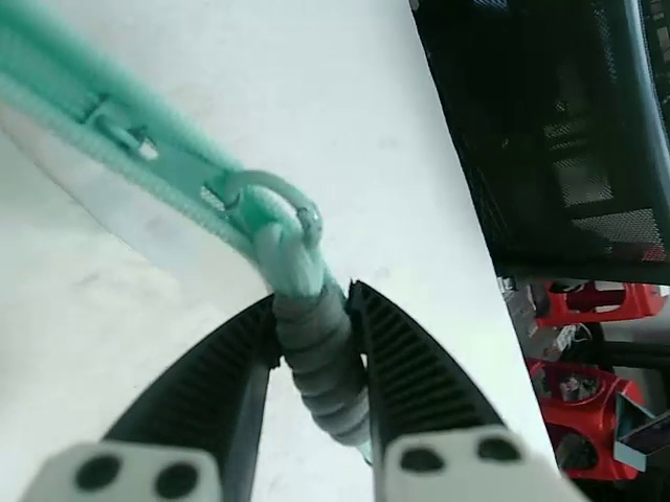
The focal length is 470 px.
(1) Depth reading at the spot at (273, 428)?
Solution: Around 13.9 in.
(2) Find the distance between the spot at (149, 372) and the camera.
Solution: Around 12.0 in.
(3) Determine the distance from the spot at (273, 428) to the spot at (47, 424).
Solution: Around 5.8 in.
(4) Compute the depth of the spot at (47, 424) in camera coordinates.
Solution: Around 10.4 in.
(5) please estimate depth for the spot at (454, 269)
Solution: Around 20.9 in.
